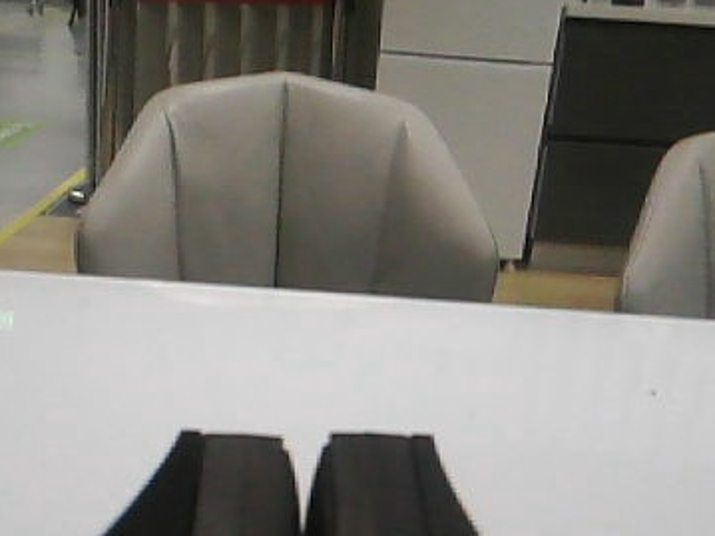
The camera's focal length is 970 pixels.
[INFO] lens-to-point 178,451 distance: 10.9 cm
[INFO] measured depth of point 106,473: 60.3 cm
[INFO] camera range to point 381,279: 120.5 cm
[INFO] depth reading for point 200,106: 118.7 cm
[INFO] range to point 60,405: 68.4 cm
